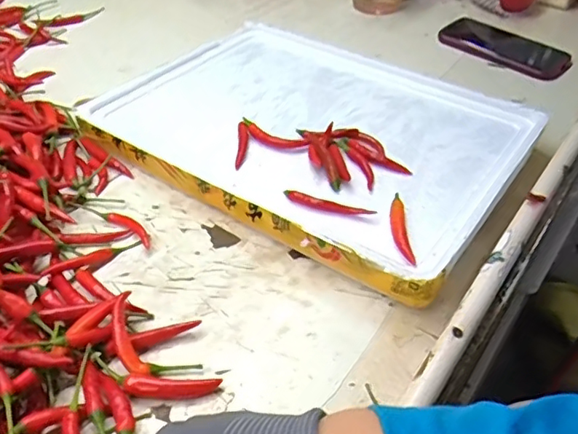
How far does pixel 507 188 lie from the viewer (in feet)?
1.698

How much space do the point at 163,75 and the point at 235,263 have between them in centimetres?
28.5

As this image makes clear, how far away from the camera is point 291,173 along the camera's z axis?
20.45 inches

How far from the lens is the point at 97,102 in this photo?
0.591 metres

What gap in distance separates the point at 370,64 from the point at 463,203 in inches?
9.86

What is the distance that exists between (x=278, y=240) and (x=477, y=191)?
184mm

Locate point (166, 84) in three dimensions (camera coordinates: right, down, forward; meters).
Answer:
(-0.139, -0.149, 0.635)

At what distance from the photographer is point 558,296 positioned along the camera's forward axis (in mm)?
1239

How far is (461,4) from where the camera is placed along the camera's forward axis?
2.897 feet

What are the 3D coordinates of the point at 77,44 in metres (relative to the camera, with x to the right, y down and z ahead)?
(-0.280, -0.228, 0.744)

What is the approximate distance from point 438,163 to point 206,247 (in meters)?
0.233

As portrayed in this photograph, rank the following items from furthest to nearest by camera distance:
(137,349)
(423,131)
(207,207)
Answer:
(423,131), (207,207), (137,349)

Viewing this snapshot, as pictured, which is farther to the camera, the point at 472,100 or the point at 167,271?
the point at 472,100

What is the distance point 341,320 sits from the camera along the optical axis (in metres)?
0.427

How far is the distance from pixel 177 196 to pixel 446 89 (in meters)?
0.326

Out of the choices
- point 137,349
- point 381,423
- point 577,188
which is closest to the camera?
point 381,423

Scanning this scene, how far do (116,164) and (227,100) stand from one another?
0.149 meters

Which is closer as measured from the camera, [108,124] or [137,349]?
[137,349]

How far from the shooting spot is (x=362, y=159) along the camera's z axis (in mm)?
530

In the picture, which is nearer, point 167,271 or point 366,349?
point 366,349

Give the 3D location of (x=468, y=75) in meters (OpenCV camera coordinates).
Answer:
(0.255, -0.201, 0.798)

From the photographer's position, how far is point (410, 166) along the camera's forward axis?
527mm

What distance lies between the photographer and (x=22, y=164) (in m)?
0.494
